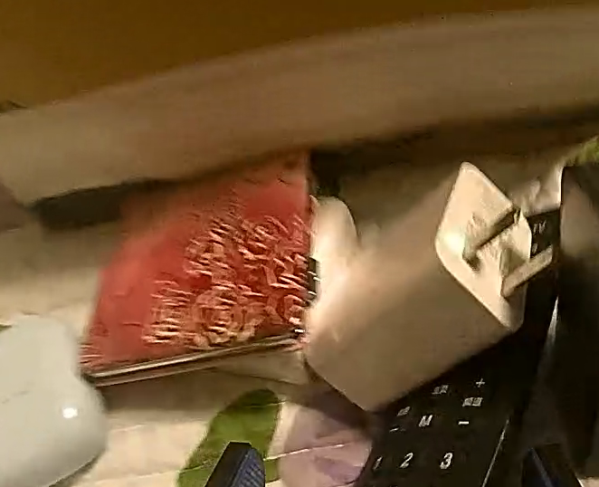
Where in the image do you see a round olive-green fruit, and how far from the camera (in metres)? I can't spot any round olive-green fruit.
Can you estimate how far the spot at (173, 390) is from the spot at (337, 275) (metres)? 0.061 m
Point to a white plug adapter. (412, 283)
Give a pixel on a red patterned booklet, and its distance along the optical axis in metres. (213, 274), 0.148 m
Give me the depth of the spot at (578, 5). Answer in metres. 0.141 m
